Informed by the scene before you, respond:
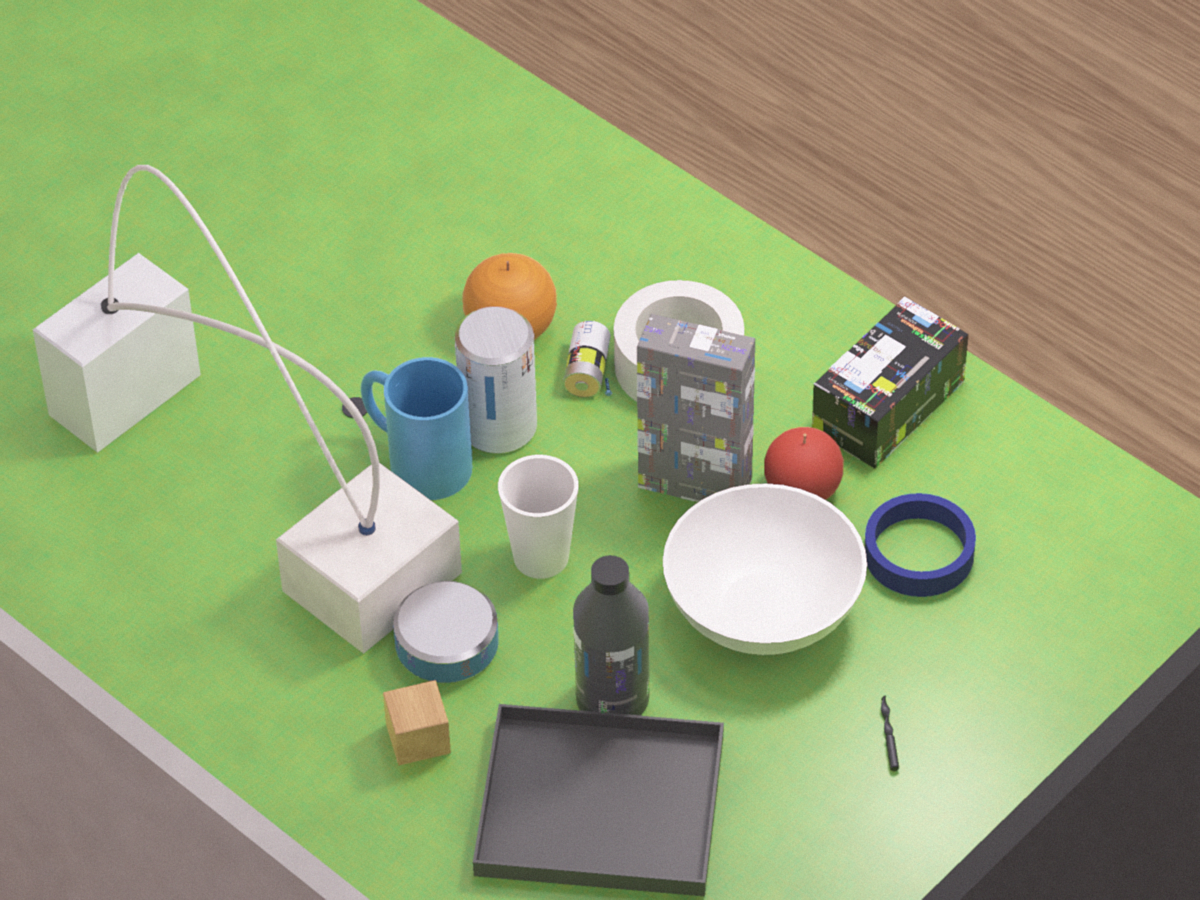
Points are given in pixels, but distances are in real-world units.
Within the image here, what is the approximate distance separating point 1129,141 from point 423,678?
5.342 feet

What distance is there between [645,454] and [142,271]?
0.460 metres

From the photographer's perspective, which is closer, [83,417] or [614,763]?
[614,763]

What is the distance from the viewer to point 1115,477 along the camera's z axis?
3236 millimetres

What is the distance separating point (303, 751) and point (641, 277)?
58.7 cm

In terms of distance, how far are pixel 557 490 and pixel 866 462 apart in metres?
0.279

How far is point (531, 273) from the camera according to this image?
3301mm

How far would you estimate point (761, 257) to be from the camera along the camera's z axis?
340.9 cm

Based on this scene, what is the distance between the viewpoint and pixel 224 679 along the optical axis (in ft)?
10.206

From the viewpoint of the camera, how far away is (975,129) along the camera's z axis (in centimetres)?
445.0

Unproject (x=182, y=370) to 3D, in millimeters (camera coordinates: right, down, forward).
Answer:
(-362, -69, 3300)

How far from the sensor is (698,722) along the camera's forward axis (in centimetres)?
305.1

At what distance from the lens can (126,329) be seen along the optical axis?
320.9cm

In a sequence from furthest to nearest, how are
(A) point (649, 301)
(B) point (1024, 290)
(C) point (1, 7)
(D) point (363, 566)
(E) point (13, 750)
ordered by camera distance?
(B) point (1024, 290)
(C) point (1, 7)
(A) point (649, 301)
(D) point (363, 566)
(E) point (13, 750)

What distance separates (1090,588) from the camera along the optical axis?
10.363 feet

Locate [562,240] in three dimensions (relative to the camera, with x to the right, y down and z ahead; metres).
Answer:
(-0.034, -0.189, 3.426)

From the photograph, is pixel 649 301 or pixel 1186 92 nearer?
pixel 649 301
